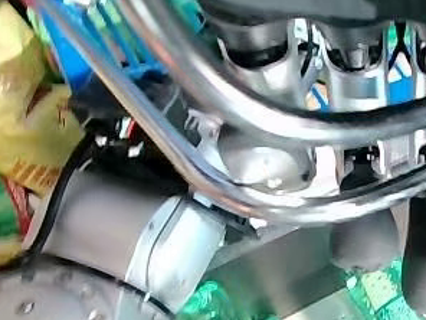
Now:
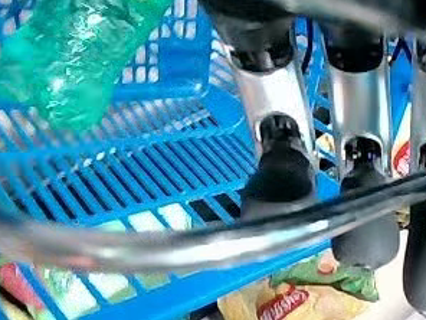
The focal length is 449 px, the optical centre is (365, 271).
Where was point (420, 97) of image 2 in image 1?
moved
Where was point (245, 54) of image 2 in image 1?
on the gripper
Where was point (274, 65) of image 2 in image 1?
on the gripper
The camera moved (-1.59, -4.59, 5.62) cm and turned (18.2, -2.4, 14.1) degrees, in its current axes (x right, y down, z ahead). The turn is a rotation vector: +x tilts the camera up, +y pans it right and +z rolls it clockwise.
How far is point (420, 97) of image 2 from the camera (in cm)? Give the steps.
Match in image 1: it moved, so can't triangulate
Depth ~ 13.6 cm
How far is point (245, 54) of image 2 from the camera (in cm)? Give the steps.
Match in image 1: it moves with the camera, so can't triangulate
Depth ~ 11.1 cm
